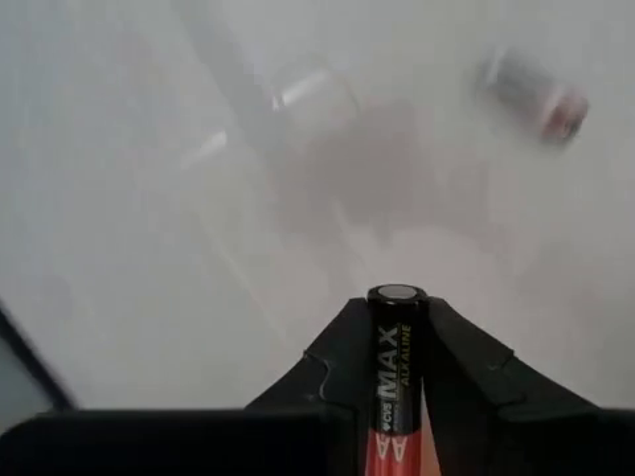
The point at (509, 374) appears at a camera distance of 63 mm.
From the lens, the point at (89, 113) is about 226 mm away.
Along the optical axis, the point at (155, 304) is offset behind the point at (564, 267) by 43 mm.
